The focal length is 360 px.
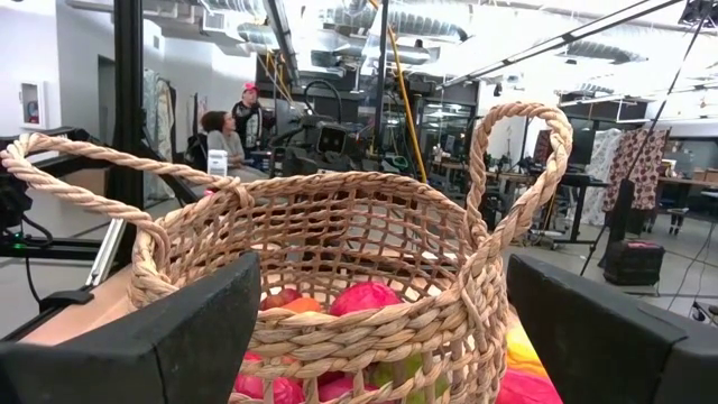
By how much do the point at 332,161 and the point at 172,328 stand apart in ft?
1.723

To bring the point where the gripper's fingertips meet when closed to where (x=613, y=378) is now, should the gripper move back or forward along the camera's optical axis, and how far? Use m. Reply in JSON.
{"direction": "back", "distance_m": 0.041}

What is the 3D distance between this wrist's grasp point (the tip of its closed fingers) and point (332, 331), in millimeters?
59

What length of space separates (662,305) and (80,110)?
22.869ft

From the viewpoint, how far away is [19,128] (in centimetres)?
471.3

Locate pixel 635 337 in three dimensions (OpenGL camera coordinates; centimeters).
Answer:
(4.9, -2.3, -6.3)

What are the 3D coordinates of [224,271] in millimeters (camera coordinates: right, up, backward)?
(-33, -17, -92)

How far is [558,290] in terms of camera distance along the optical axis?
0.083 metres

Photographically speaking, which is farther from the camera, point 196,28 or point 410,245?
point 196,28

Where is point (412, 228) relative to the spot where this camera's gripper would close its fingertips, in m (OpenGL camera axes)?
(0.048, -0.006, -0.274)

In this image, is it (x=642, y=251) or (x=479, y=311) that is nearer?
(x=479, y=311)

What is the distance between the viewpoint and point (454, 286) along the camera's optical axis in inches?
6.55

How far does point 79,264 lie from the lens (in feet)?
2.396

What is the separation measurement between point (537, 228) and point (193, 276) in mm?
5258

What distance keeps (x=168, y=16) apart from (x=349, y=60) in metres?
2.664

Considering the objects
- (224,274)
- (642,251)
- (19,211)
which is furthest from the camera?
(642,251)

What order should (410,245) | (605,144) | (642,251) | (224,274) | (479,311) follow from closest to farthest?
1. (224,274)
2. (479,311)
3. (410,245)
4. (642,251)
5. (605,144)

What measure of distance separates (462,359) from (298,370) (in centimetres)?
7.7

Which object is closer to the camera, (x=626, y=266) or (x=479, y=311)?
(x=479, y=311)

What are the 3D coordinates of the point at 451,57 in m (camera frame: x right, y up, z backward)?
(1.425, 2.197, -5.424)

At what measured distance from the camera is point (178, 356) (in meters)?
0.065

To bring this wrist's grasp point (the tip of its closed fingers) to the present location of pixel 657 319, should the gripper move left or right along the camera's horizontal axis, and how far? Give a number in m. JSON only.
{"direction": "right", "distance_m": 0.044}

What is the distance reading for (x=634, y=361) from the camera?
64 millimetres

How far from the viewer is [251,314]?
9.6 cm

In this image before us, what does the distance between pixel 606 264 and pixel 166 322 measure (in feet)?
14.247

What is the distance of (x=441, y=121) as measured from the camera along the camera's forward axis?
5.812 m

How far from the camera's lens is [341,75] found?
5.500 m
